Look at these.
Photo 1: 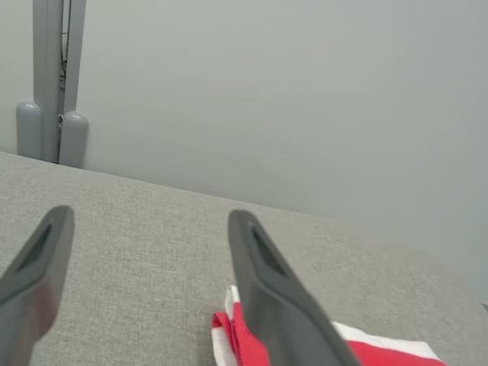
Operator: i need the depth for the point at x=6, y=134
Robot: Approx. 54.0 cm
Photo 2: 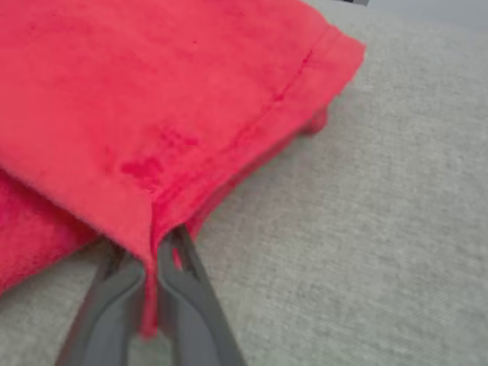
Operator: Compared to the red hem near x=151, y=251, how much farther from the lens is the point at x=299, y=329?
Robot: Approx. 2.1 cm
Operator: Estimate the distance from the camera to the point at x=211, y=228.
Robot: Approx. 12.1 cm
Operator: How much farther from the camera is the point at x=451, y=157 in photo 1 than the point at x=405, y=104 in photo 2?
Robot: 48.2 cm
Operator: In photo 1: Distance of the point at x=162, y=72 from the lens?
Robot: Approx. 51.5 cm
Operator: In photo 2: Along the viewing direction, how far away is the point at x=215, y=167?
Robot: Approx. 10.8 cm
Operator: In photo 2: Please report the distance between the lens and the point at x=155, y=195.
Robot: Approx. 9.8 cm
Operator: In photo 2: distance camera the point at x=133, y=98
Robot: Approx. 11.2 cm
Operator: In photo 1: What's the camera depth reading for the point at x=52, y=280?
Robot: Approx. 7.6 cm
